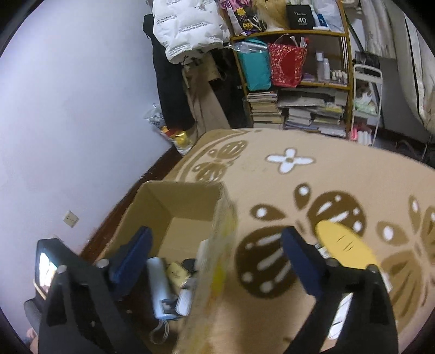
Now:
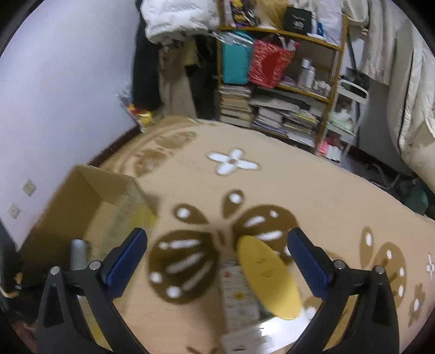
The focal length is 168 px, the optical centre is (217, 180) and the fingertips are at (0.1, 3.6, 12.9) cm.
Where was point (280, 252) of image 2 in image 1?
[351, 228]
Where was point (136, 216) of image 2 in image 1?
[226, 220]
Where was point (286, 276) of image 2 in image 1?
[363, 245]
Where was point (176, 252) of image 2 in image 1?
[263, 249]
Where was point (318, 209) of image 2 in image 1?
[371, 187]
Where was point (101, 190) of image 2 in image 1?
[173, 205]
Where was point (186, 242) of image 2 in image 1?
[271, 237]
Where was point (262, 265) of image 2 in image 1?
[342, 241]
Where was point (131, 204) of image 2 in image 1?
[223, 207]
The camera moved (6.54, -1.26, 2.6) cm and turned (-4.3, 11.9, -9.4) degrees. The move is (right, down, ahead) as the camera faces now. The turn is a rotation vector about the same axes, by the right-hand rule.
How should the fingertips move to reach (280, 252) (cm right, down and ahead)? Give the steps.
Same point in image 1: (351, 228)
Lens distortion: too large to triangulate
Depth ≈ 22.8 cm
Right of the camera ≈ 9.6 cm
Down from the camera ≈ 10.9 cm
From the fingertips = (right, down, depth) − fingertips = (9.6, 10.9, 22.8) − (0.1, 3.6, 12.9) = (9.5, 7.3, 9.9) cm
Would the fingertips close on that exact spot? no
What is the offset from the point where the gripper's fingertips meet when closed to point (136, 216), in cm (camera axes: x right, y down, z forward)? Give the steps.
Same point in image 1: (226, 220)
Lens distortion: too large to triangulate
Depth ≈ 19.9 cm
Right of the camera ≈ -10.6 cm
Down from the camera ≈ 4.7 cm
From the fingertips = (right, down, depth) − fingertips = (-10.6, 4.7, 19.9) − (0.1, 3.6, 12.9) = (-10.7, 1.1, 7.0) cm
Would the fingertips close on that exact spot? no
